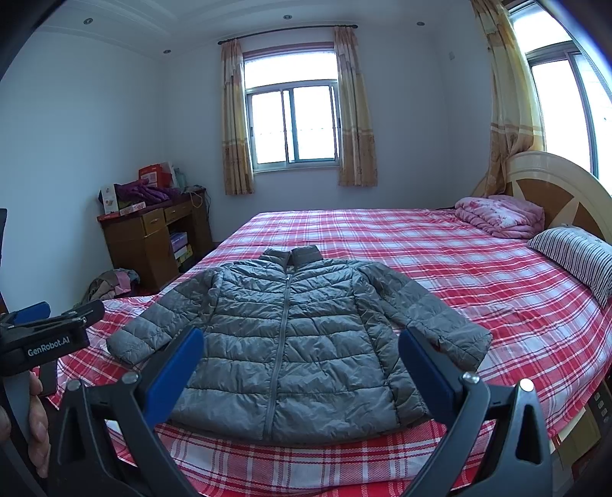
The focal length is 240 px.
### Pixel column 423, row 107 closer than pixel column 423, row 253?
nope

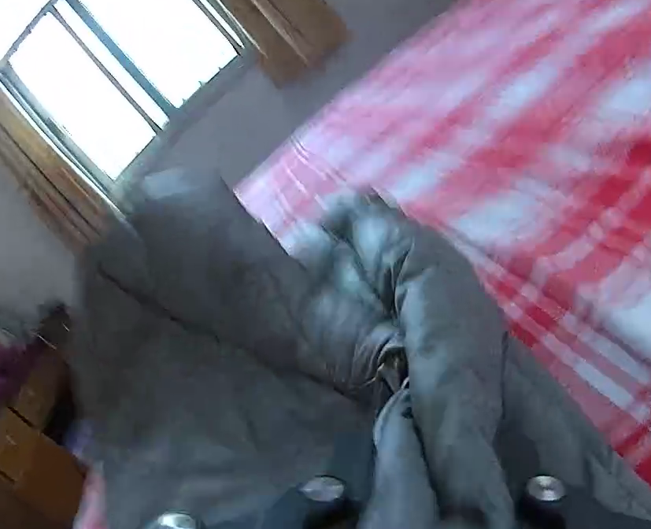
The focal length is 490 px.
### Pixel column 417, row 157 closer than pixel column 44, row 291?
yep

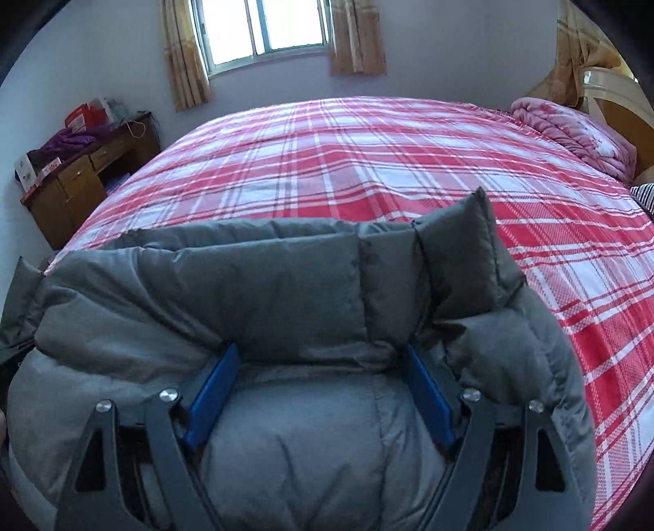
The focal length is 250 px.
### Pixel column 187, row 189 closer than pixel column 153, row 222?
nope

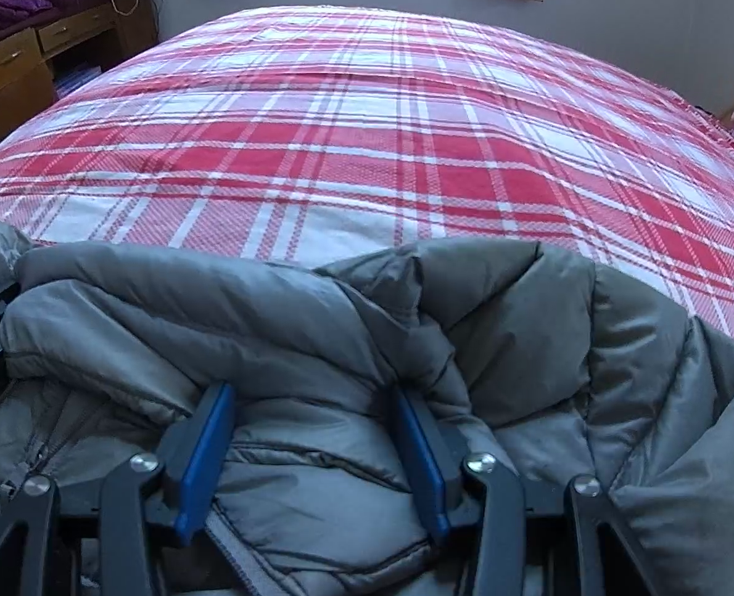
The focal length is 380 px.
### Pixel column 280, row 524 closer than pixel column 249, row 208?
yep

